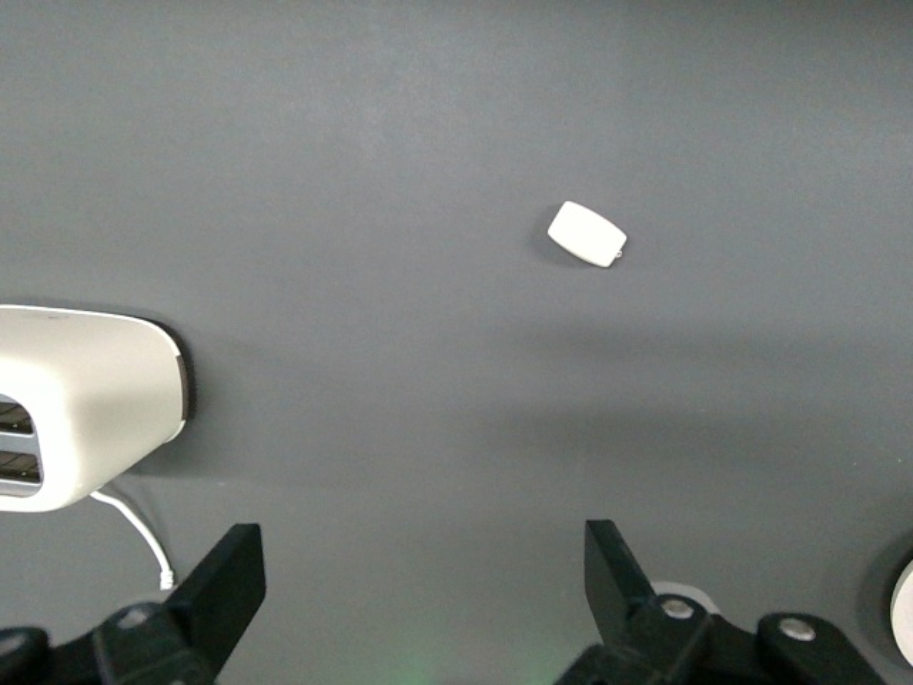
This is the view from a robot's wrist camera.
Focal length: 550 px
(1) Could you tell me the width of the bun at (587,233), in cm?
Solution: 4
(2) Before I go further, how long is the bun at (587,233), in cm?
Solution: 7
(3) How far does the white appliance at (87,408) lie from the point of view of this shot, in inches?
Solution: 17
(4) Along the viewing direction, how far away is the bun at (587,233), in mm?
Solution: 473
